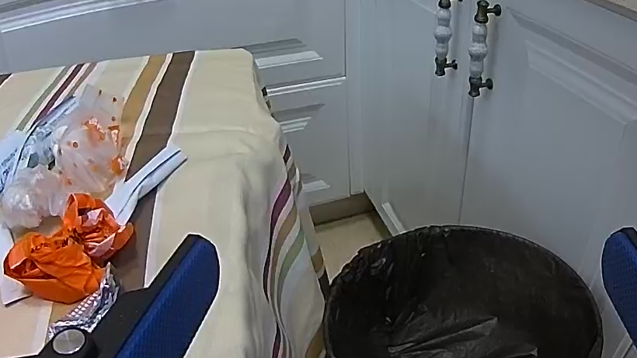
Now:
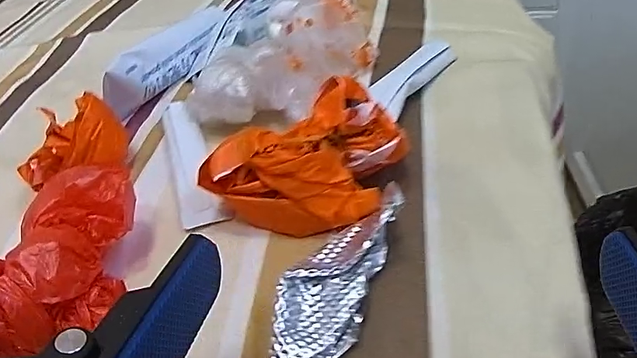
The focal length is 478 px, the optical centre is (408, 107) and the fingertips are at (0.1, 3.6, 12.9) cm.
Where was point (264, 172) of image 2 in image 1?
[38, 262]
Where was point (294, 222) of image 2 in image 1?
[63, 294]
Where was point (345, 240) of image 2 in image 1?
[88, 302]
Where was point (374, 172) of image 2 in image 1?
[110, 255]
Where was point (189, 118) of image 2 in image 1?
[2, 226]
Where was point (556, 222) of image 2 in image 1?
[231, 282]
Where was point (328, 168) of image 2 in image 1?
[74, 256]
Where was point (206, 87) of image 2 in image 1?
[7, 204]
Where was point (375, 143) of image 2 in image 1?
[103, 236]
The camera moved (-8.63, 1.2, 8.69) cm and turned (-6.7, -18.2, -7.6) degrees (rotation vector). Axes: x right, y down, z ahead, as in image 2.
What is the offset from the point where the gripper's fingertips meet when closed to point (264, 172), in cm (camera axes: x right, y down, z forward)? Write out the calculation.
Match in image 1: (38, 262)
Lens distortion: too large to triangulate
Depth ≈ 16.7 cm
Right of the camera ≈ -5.2 cm
Down from the camera ≈ 2.3 cm
From the fingertips = (right, down, depth) - fingertips = (-5.2, 2.3, 16.7) - (0.1, 3.6, 12.9) = (-5.3, -1.3, 3.8) cm
Would closing now pinch that exact spot? no
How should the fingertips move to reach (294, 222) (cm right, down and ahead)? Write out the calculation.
Match in image 1: (63, 294)
Lens distortion: too large to triangulate
Depth ≈ 17.3 cm
Right of the camera ≈ -4.3 cm
Down from the camera ≈ 4.3 cm
From the fingertips = (right, down, depth) - fingertips = (-4.3, 4.3, 17.3) - (0.1, 3.6, 12.9) = (-4.4, 0.7, 4.4) cm
Would closing now pinch that exact spot? no
